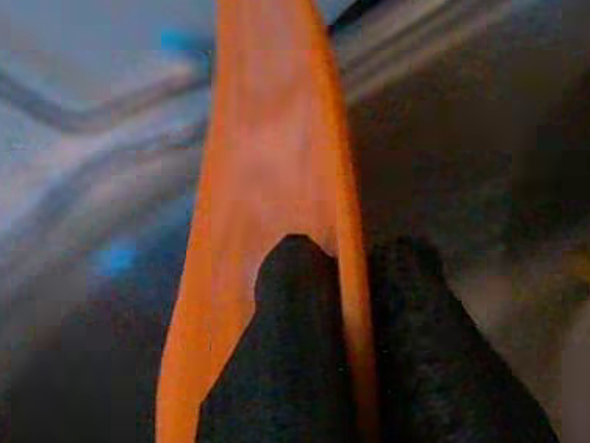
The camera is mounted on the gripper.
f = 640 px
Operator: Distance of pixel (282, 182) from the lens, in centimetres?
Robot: Roughly 13.8 cm from the viewpoint.
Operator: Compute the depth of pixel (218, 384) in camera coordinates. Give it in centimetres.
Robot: I'd say 6.7 cm.
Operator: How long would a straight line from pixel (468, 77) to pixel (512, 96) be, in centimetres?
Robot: Around 2.7 cm, point to point.
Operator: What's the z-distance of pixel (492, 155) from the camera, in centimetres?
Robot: About 36.6 cm from the camera.
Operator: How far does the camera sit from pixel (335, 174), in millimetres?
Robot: The depth is 81 mm.
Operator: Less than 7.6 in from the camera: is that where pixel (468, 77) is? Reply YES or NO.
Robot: NO
